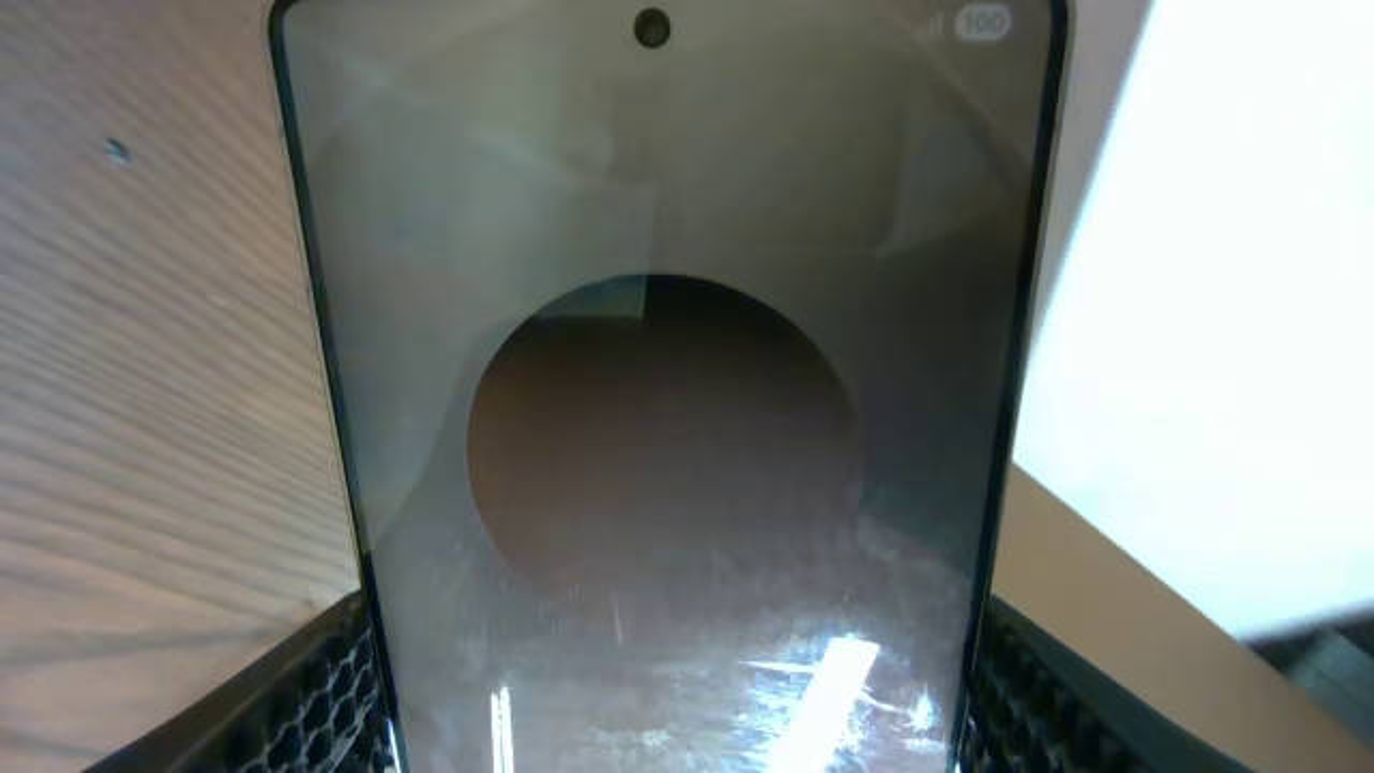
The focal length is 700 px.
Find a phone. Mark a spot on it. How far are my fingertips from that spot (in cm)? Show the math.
Where the fingertips would meet: at (685, 634), depth ~ 9.5 cm
Phone: at (670, 207), depth ~ 7.6 cm
Ahead = object depth - fingertip depth = 7.6 - 9.5 = -1.9 cm
Right of the fingertips ~ -0.1 cm
Down from the fingertips ~ -5.3 cm
Straight-line distance = sqrt(ahead**2 + right**2 + down**2) = sqrt((-1.9)**2 + (-0.1)**2 + (-5.3)**2) = 5.6 cm
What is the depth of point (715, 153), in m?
0.074
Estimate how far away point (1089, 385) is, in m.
0.729
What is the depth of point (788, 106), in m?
0.072
